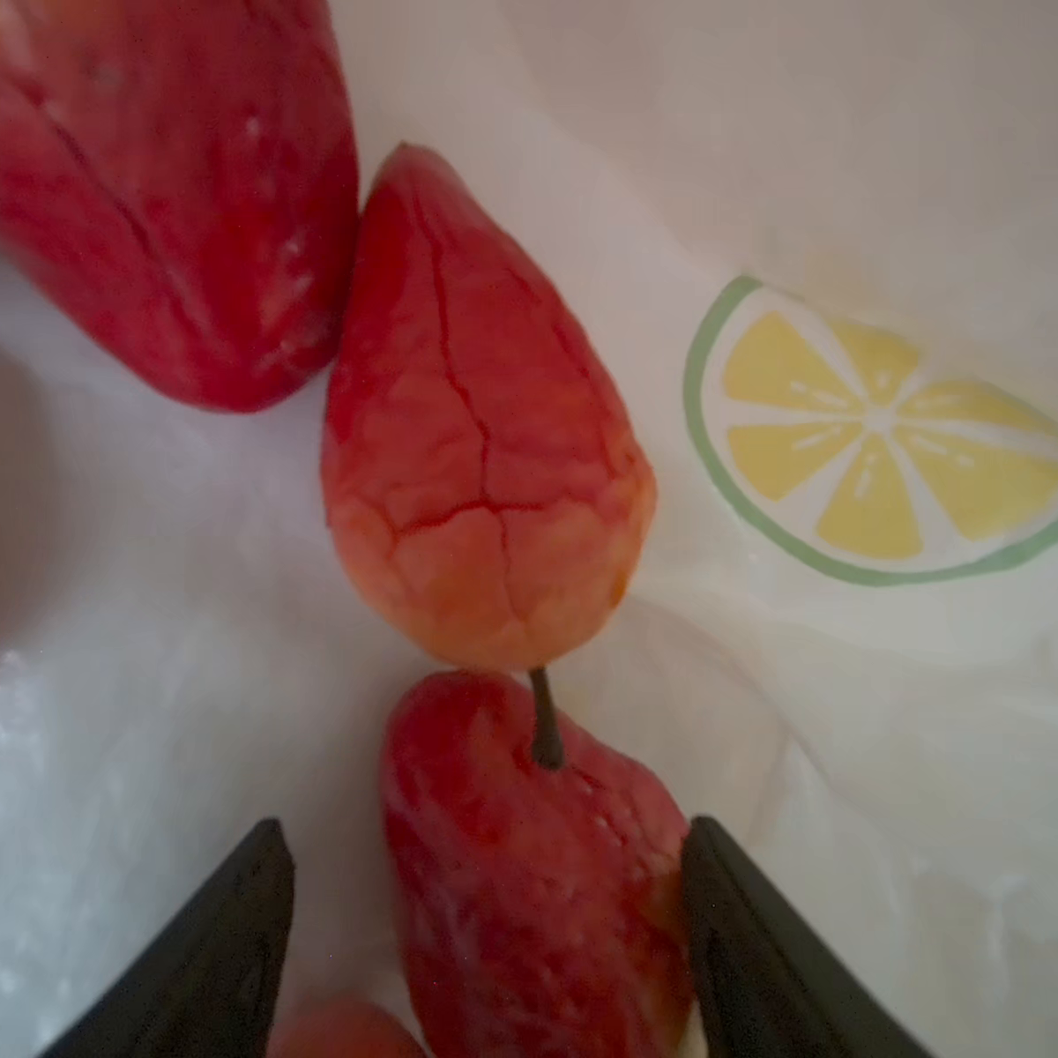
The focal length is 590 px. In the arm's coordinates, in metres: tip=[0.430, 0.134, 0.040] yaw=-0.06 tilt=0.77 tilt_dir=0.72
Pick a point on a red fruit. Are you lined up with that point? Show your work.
Red fruit: at (540, 916)
Spot straight below the gripper: (478, 854)
Gap right in the image ≈ -0.003 m
Gap up in the image ≈ 0.001 m
Image right, in the arm's axes = (cos(yaw), sin(yaw)) = (cos(-0.06), sin(-0.06)) = (0.998, -0.060)
Image up, in the arm's axes = (-sin(yaw), cos(yaw)) = (0.060, 0.998)
Move = gap right × image right + gap up × image up = -0.003 × (0.998, -0.060) + 0.001 × (0.060, 0.998) = (-0.003, 0.001) m
Target = tip + move = (0.430, 0.134) + (-0.003, 0.001) = (0.427, 0.135) m
Distance to move = √((-0.003)² + 0.001²) = 0.003 m
Lined up (within 0.02 m)? 0.003 < 0.02, so yes
